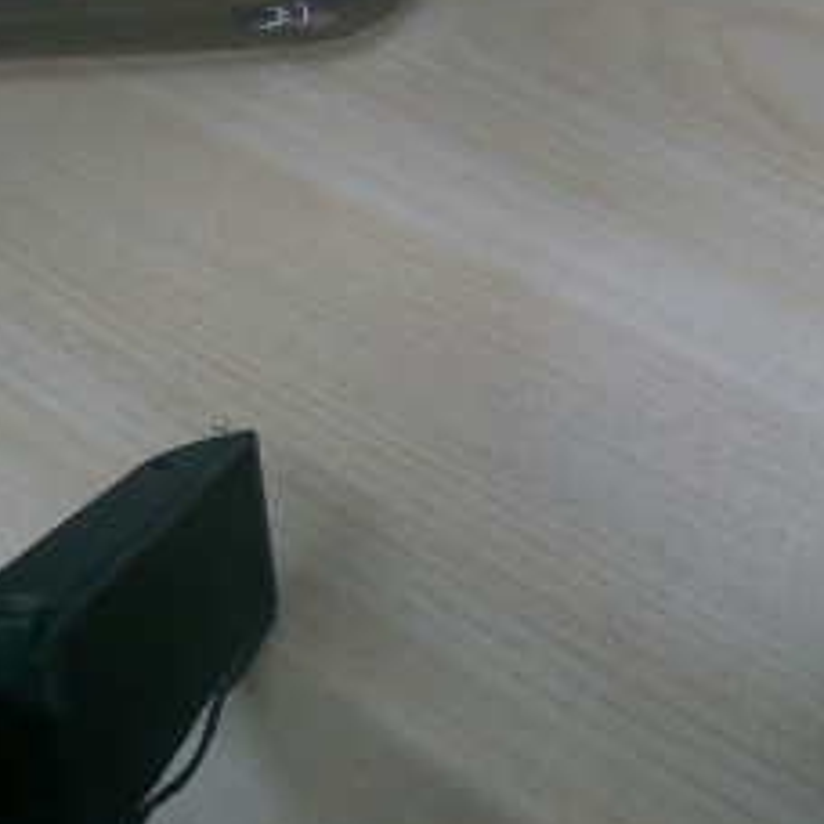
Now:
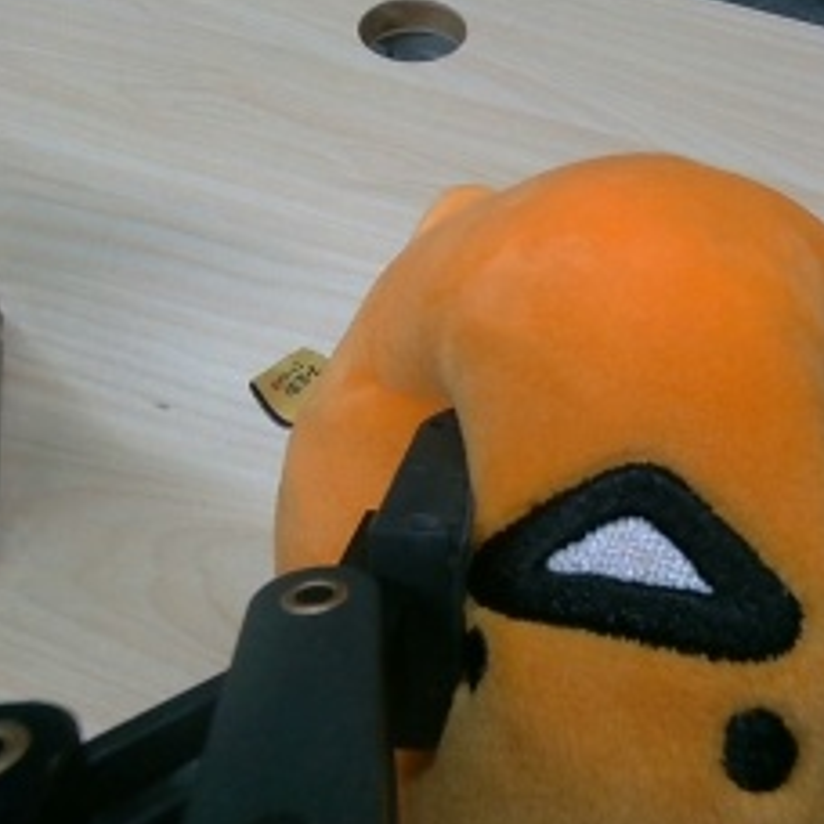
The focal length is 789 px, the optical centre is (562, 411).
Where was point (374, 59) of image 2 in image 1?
out of view
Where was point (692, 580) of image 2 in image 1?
out of view
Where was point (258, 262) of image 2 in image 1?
out of view
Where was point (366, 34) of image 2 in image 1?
out of view
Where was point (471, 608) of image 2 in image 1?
out of view
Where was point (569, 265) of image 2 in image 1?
out of view
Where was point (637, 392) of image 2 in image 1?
out of view
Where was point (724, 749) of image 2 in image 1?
out of view
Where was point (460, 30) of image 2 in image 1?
out of view
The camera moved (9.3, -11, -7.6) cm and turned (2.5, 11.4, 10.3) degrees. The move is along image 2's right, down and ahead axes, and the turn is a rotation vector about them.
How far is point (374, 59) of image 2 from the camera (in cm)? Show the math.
In image 1: out of view, so can't triangulate
Depth ≈ 35.2 cm
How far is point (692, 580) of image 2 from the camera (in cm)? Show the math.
In image 1: out of view, so can't triangulate
Depth ≈ 6.9 cm
